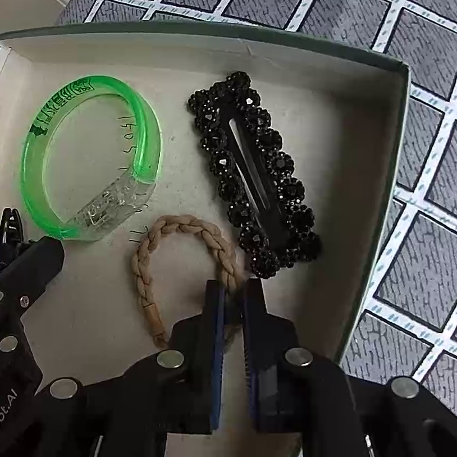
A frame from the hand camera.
Tell me the width of the black beaded barrette in the real world. Use millimetres. Tell me briefly.
Probably around 30 mm.
How far into the scene is the black beaded barrette, counting from the camera? Use millimetres. Answer in a sentence.
That's 128 mm.
